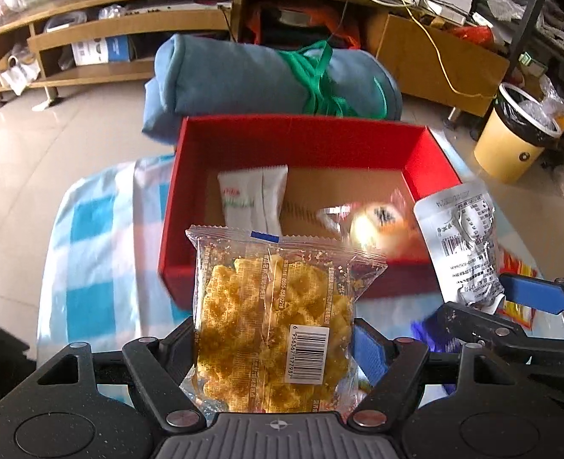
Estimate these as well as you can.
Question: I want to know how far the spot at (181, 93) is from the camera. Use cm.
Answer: The depth is 32.3 cm.

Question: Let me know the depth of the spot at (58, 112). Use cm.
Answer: It's roughly 86.0 cm from the lens.

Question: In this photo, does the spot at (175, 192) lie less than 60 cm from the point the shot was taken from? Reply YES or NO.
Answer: YES.

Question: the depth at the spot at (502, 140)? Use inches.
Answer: I'd say 31.3 in.

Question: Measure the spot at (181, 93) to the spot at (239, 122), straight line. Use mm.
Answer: Around 81 mm.

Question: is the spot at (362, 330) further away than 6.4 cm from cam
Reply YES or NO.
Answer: YES.

